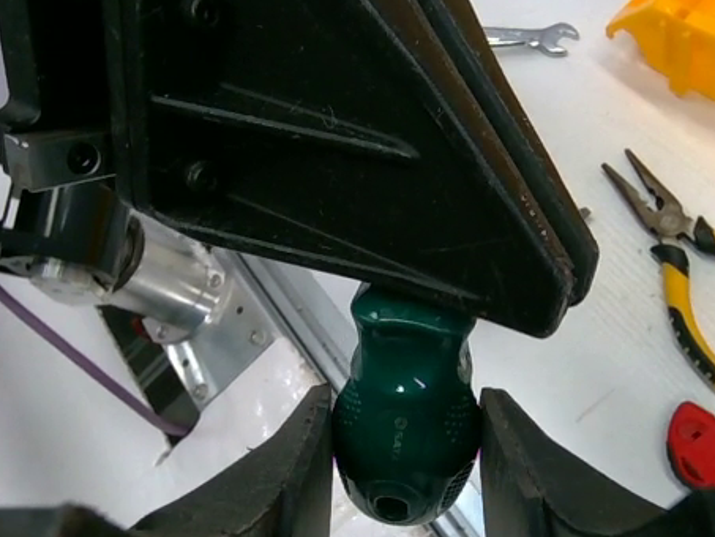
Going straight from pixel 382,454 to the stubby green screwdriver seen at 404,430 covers 7 mm.
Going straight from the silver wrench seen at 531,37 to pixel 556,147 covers 92 mm.
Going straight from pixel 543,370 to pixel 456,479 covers 262 mm.
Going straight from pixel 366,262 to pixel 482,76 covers 39 mm.
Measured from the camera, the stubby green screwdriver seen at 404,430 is 121 mm away.
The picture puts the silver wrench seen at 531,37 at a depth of 450 mm.
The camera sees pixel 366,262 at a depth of 115 mm.
